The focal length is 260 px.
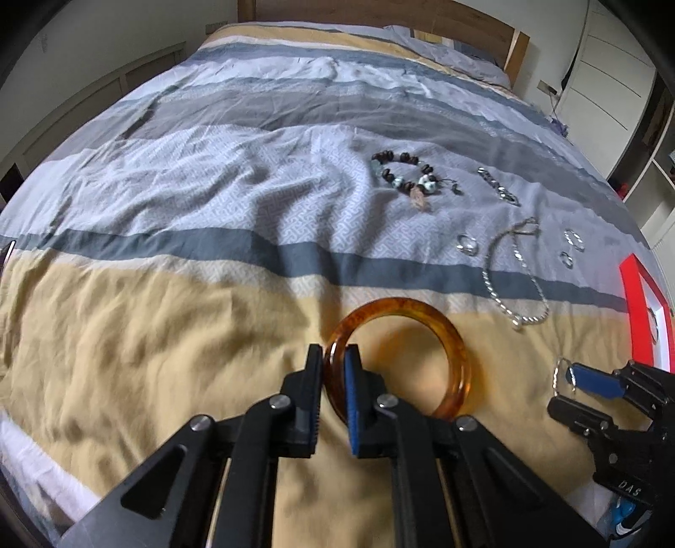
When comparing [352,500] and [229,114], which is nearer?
[352,500]

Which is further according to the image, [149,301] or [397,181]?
[397,181]

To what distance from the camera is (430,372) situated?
5.12 inches

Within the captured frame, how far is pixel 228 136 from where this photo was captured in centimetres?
23.3

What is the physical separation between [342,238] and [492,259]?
121mm

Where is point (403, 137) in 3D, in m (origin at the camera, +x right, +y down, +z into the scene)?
(0.083, -0.174, 0.266)

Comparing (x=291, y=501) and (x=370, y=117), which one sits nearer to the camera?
(x=291, y=501)

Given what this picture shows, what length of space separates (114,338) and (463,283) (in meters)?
0.236

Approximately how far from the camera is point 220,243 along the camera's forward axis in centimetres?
15.3

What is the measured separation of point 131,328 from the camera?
123 millimetres

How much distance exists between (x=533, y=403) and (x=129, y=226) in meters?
0.324

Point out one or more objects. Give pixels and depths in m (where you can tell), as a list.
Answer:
- wooden headboard (463, 21)
- amber bangle (442, 325)
- red box (632, 294)
- bedspread (169, 315): 0.128 m

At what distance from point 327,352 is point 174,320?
3.50 inches

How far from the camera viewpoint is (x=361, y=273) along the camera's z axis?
0.528 feet

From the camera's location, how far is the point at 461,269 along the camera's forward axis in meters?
0.170

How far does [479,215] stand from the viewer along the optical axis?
20.4 cm

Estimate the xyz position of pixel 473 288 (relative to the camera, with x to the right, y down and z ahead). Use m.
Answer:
(0.098, 0.003, 0.163)

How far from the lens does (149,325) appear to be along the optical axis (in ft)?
0.408
